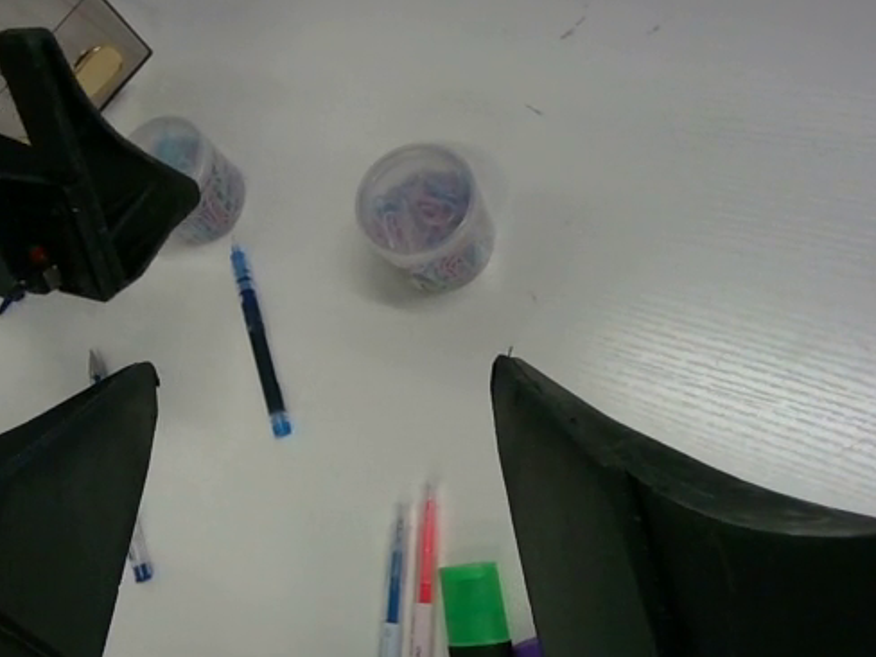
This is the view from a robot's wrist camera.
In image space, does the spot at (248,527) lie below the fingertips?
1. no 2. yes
2
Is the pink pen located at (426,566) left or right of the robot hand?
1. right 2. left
1
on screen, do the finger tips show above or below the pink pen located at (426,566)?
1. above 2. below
1
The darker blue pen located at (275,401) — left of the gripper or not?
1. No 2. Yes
2
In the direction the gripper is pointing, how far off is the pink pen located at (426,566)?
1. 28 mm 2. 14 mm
1
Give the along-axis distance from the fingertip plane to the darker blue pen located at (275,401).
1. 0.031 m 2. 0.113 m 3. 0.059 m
2
